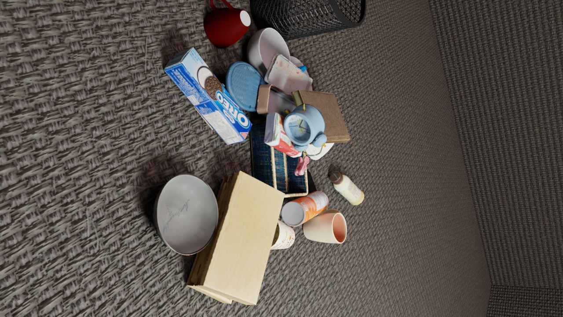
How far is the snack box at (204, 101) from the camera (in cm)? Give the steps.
Opposite edges: (176, 55), (243, 141)
Physical span across the view ≈ 23.5 cm
Span in pixels = √((243 − 176)² + (141 − 55)²) = 109 px
Focal length ≈ 400 px
Distance from the camera = focal length × physical span ÷ span in pixels = 400 × 23.5 ÷ 109 = 86.2 cm
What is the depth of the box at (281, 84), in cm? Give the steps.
Opposite edges: (281, 54), (281, 113)
Physical span across the view ≈ 15.3 cm
Span in pixels = 113 − 54 = 59 px
Distance from the camera = focal length × physical span ÷ span in pixels = 400 × 15.3 ÷ 59 = 103.7 cm
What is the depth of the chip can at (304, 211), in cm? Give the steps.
Opposite edges: (282, 219), (327, 197)
Physical span across the view ≈ 13.4 cm
Span in pixels = √((327 − 282)² + (219 − 197)²) = 50 px
Distance from the camera = focal length × physical span ÷ span in pixels = 400 × 13.4 ÷ 50 = 107.2 cm
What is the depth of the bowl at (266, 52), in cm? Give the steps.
Opposite edges: (248, 62), (283, 39)
Physical span across the view ≈ 10.8 cm
Span in pixels = √((283 − 248)² + (62 − 39)²) = 42 px
Distance from the camera = focal length × physical span ÷ span in pixels = 400 × 10.8 ÷ 42 = 102.9 cm
